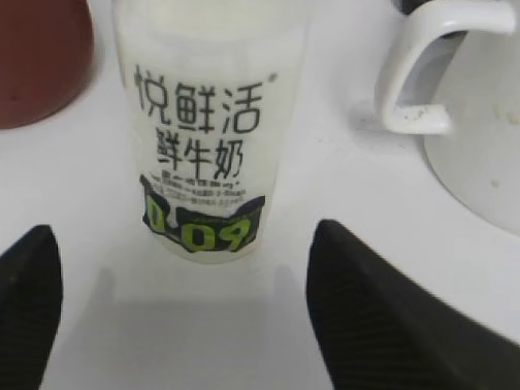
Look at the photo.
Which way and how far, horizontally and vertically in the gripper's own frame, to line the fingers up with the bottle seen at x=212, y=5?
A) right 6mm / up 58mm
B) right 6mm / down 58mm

A) right 6mm / up 58mm

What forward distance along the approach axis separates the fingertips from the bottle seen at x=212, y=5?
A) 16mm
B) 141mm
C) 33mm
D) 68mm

A) 16mm

